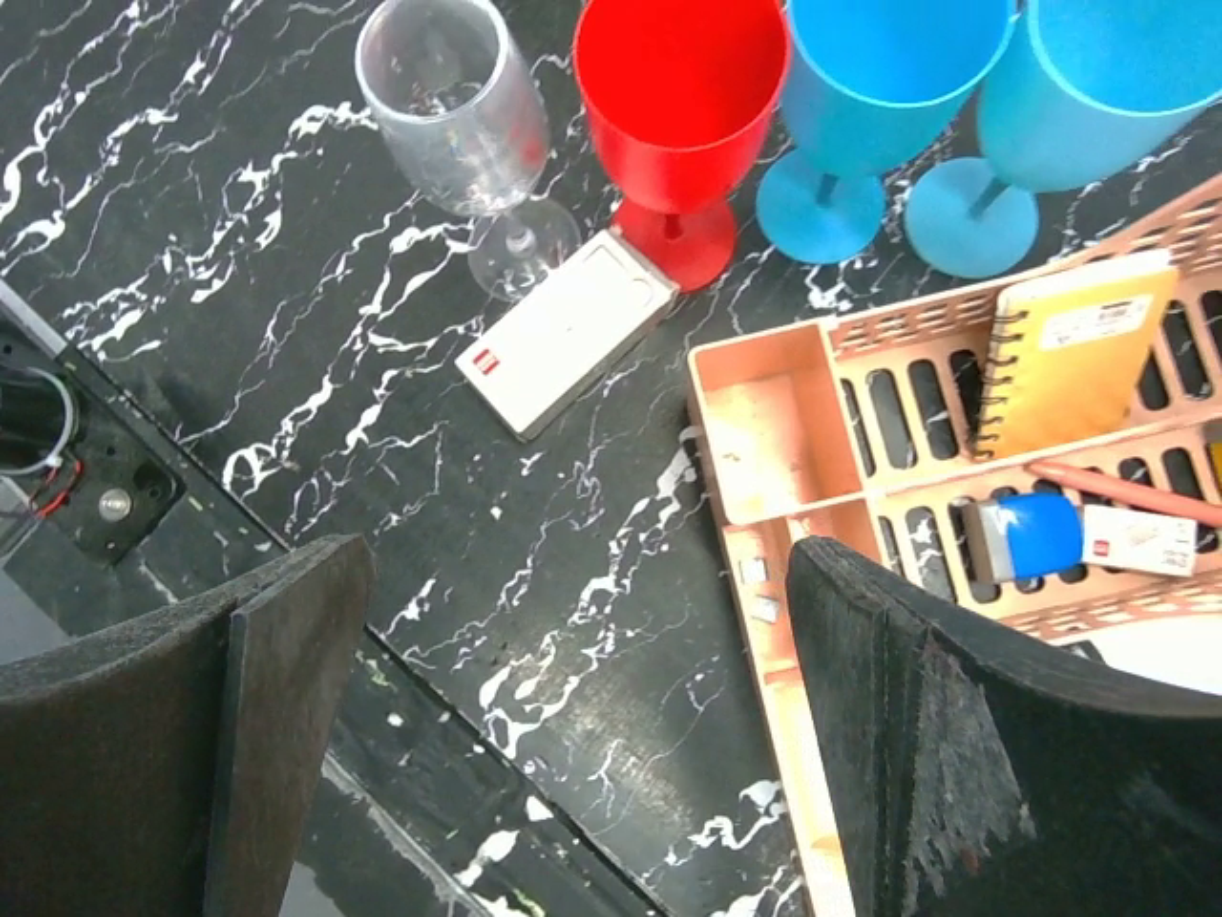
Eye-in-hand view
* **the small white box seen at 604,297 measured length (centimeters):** 11.4
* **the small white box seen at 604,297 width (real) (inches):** 2.3
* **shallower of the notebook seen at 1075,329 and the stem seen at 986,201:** notebook
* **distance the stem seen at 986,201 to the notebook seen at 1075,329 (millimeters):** 101
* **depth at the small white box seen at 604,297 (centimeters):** 40.8
